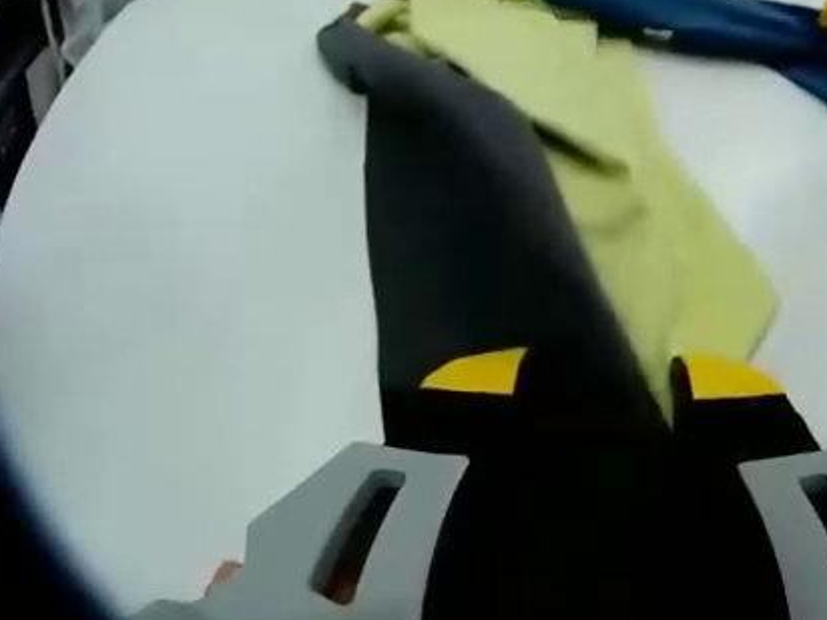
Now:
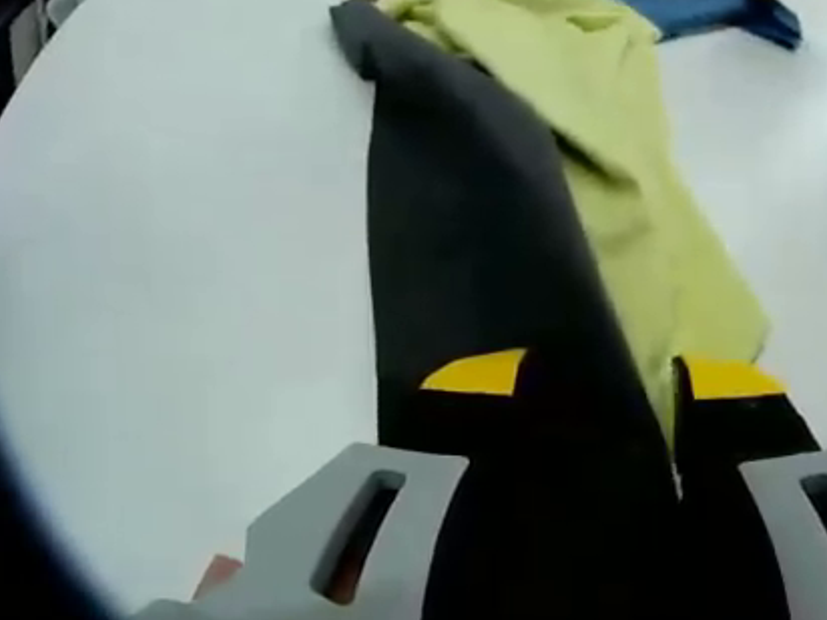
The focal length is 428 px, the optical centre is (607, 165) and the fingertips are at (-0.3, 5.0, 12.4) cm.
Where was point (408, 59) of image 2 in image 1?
[388, 70]
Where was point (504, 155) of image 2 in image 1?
[487, 154]
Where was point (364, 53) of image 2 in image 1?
[349, 68]
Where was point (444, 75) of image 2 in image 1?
[422, 81]
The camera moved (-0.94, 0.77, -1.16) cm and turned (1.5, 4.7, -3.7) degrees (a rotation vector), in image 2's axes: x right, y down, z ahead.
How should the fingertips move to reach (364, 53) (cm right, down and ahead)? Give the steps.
Same point in image 1: (349, 68)
Lens distortion: too large to triangulate
Estimated depth ≈ 22.0 cm
Right of the camera ≈ -14.6 cm
Down from the camera ≈ -6.7 cm
From the fingertips = (right, down, depth) - fingertips = (-14.6, -6.7, 22.0) - (-0.3, 5.0, 12.4) = (-14.3, -11.7, 9.6) cm
Between the fingers? no
